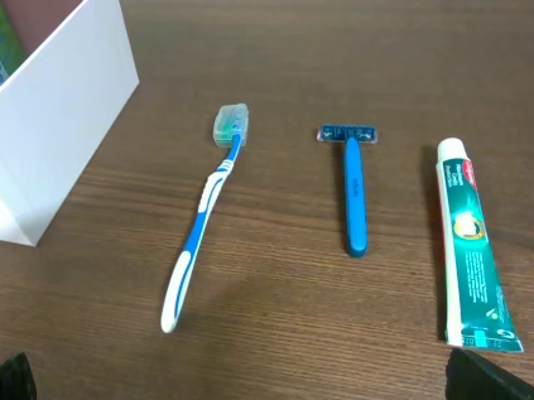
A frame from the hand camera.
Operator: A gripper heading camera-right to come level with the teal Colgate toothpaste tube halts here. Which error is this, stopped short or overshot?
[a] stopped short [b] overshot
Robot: a
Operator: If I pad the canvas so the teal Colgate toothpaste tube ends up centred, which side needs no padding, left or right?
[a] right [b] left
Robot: b
